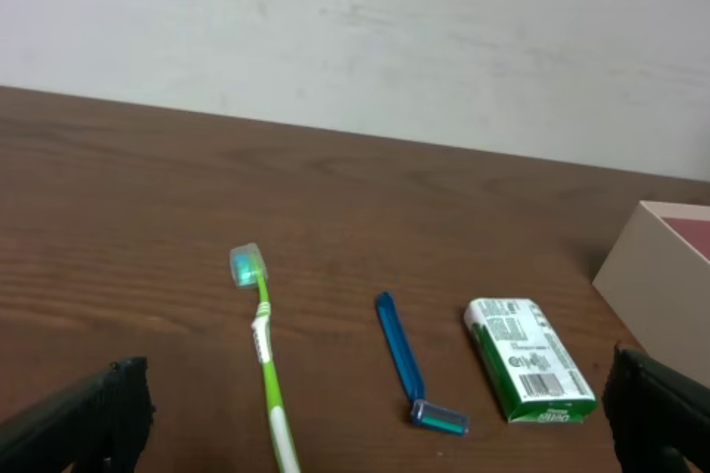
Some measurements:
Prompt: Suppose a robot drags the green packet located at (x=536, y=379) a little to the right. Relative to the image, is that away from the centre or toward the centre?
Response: Away from the centre.

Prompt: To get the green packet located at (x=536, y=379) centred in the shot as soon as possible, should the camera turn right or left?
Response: Right.

